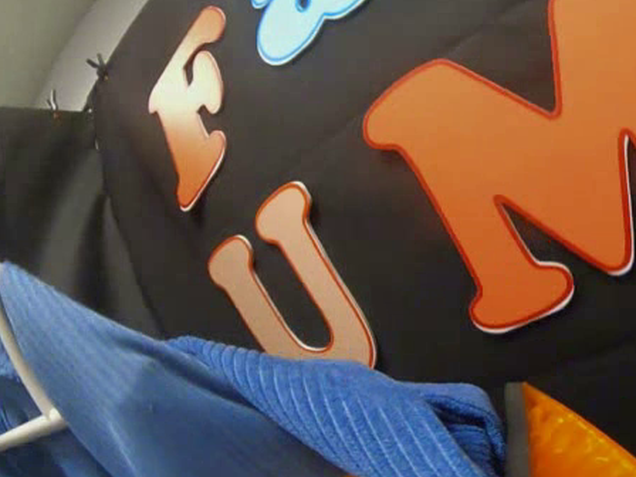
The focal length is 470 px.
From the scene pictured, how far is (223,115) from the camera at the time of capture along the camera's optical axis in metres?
0.752

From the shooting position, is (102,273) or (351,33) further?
(102,273)

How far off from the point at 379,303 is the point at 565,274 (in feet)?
0.783

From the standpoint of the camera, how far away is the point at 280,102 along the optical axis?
647 millimetres

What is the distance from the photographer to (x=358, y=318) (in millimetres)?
586

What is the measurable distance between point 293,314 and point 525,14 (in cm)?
54.8

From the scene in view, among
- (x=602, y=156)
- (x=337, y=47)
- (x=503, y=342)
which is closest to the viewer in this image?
(x=602, y=156)

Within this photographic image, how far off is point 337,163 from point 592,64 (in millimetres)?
336

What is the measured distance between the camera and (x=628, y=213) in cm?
33.6

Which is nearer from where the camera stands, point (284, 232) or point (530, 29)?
point (530, 29)

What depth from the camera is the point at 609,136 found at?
338 millimetres

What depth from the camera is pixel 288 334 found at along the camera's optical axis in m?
0.698

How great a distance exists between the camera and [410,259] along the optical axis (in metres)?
0.515

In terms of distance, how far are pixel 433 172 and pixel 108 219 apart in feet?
3.093

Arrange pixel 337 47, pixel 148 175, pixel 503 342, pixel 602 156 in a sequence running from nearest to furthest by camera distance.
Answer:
pixel 602 156 → pixel 503 342 → pixel 337 47 → pixel 148 175

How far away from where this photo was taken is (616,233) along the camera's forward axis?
1.136ft

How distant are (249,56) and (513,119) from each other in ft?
1.569

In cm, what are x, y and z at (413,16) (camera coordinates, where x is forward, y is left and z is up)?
(47.6, -9.6, 29.7)

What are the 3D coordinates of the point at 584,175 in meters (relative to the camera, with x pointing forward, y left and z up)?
(0.361, -0.240, 0.064)

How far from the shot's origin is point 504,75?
40.4 centimetres

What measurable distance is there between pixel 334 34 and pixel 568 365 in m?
0.549

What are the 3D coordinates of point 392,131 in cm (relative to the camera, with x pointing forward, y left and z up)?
(50.8, -8.2, 13.9)

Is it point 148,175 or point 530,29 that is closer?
point 530,29
